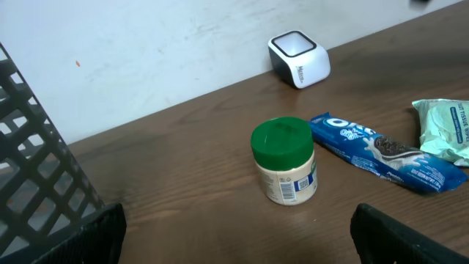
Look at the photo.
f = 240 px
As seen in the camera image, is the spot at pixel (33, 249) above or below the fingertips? The spot at pixel (33, 249) appears below the fingertips in the camera image.
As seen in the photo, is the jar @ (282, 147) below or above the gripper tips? In the photo, the jar @ (282, 147) is above the gripper tips.
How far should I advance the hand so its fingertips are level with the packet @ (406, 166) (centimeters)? About 13.5 cm along the axis.
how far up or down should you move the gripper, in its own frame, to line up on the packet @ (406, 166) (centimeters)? You'd move 6.7 cm down.
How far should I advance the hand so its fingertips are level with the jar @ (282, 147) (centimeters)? About 13.9 cm along the axis.
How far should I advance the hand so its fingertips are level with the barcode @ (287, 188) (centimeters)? About 13.4 cm along the axis.
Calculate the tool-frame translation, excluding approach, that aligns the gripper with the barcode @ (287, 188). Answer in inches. Shift 2.2 in right and 3.8 in down.
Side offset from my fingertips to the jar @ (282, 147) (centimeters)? Roughly 4.7 cm right.
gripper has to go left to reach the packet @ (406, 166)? no
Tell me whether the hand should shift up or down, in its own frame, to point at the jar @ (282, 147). Shift down.
